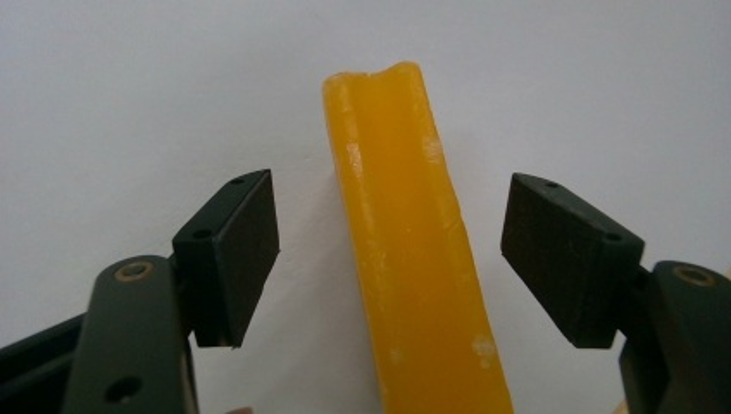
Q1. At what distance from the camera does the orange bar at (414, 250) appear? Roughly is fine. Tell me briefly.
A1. Roughly 9 centimeters from the viewpoint.

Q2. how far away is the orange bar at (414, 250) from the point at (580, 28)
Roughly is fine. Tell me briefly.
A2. 17 centimeters or so.

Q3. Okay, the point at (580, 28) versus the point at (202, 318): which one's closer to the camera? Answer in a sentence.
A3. It looks like the point at (202, 318) is nearer.

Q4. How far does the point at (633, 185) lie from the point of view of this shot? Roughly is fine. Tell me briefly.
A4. Looks like 17 centimeters.

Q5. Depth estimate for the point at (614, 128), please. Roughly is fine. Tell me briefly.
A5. Somewhere near 18 centimeters.

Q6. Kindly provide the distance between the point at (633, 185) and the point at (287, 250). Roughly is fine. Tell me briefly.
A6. Best guess: 16 centimeters.

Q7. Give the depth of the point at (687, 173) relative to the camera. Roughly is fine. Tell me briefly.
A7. 17 centimeters from the camera.

